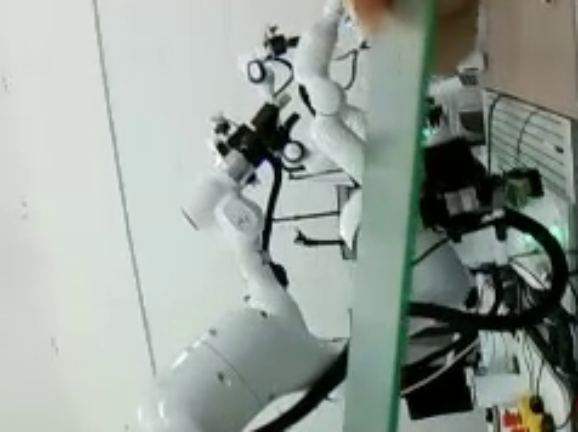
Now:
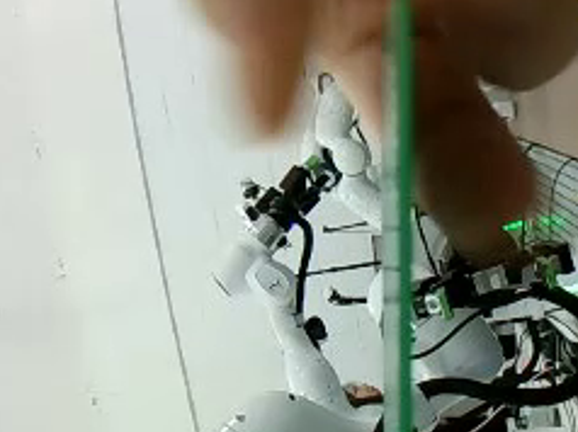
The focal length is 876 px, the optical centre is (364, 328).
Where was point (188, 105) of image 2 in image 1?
[158, 49]
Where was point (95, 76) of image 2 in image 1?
[67, 17]
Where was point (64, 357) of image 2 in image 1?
[26, 298]
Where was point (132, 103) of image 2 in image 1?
[102, 45]
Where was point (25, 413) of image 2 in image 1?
out of view
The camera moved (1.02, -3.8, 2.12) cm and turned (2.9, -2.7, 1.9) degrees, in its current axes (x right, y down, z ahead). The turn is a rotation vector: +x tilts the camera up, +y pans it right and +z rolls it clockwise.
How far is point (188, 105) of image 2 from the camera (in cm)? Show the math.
Same point in image 1: (158, 49)
Lens distortion: too large to triangulate
Depth ≈ 495.5 cm
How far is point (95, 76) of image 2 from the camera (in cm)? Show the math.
Same point in image 1: (67, 17)
Lens distortion: too large to triangulate
Depth ≈ 482.1 cm
